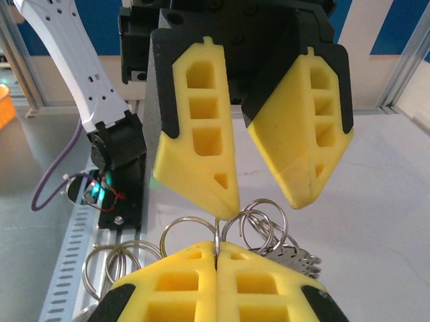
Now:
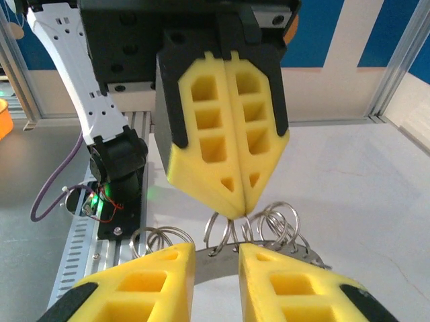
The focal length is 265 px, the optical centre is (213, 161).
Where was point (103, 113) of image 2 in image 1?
[104, 97]
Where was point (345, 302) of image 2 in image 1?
on the gripper
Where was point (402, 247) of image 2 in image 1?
[413, 242]
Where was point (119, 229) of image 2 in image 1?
[120, 218]
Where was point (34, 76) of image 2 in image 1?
[36, 62]
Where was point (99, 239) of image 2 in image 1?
[100, 228]
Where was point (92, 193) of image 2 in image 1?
[93, 181]
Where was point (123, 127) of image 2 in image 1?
[125, 112]
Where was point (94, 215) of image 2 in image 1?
[95, 204]
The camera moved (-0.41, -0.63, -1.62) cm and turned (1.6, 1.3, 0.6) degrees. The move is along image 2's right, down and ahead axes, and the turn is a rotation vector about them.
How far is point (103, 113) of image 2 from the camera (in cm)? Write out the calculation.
Same point in image 1: (104, 97)
Lens distortion: small
Corrected for the turn = (104, 97) rotated by (-1.6, -1.3, -0.6) degrees = (97, 105)
Disparity in y = 105 - 113 = -8 px, too small to triangulate
Depth ~ 40.2 cm
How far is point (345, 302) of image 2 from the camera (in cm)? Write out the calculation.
Same point in image 1: it moves with the camera, so can't triangulate
Depth ~ 5.7 cm
